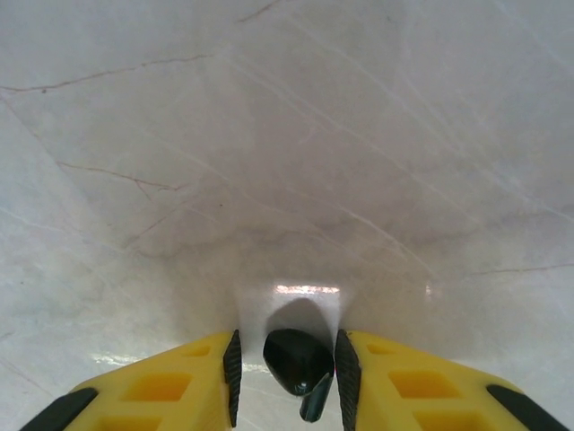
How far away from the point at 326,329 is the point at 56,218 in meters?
0.071

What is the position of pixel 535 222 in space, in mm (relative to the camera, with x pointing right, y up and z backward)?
(54, -1, -74)

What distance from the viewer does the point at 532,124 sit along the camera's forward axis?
66 millimetres

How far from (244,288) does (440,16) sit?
0.069m

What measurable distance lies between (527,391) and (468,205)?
0.059m

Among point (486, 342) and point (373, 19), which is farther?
point (486, 342)

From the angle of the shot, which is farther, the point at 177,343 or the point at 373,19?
the point at 177,343

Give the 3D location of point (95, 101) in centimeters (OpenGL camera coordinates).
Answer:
(-3.8, 2.3, -7.1)

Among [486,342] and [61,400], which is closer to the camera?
[61,400]

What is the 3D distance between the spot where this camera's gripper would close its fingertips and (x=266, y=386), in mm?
17

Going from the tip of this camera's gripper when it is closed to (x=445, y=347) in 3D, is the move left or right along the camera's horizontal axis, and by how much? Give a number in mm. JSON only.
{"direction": "right", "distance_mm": 40}

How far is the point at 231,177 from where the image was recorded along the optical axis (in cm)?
7.5

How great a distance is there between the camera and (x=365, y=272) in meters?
0.082

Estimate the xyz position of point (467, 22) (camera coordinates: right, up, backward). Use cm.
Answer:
(3.2, 3.3, -6.0)

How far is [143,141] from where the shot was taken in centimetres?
7.3

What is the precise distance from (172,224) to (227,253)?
0.56 inches

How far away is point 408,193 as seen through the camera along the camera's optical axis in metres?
0.074

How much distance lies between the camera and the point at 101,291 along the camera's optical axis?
3.57 inches

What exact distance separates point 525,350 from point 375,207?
5.6 cm

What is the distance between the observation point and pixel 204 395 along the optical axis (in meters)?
0.061

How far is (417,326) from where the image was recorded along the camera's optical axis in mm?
88

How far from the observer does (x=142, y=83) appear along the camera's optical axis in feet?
0.225

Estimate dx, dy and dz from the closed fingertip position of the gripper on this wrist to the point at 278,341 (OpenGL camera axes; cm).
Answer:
(-0.3, 0.4, 0.5)

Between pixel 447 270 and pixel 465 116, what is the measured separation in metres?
0.035
